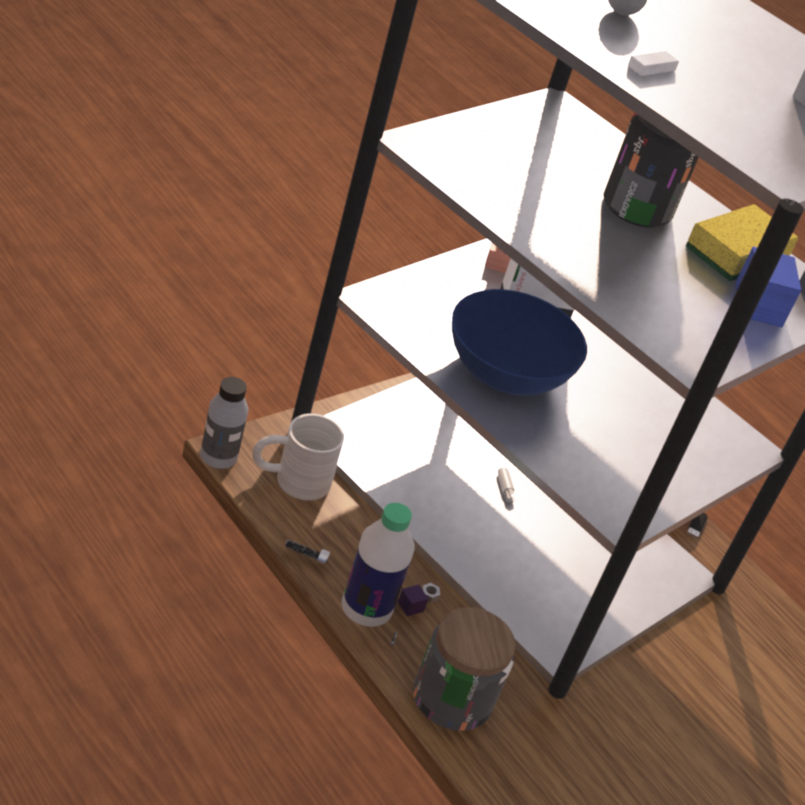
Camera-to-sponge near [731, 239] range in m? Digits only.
1.49
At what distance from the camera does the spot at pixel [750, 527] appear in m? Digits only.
1.70
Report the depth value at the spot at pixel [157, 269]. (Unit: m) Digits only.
3.24
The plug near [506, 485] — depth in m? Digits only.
1.80
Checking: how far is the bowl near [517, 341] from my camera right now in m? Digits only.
1.67
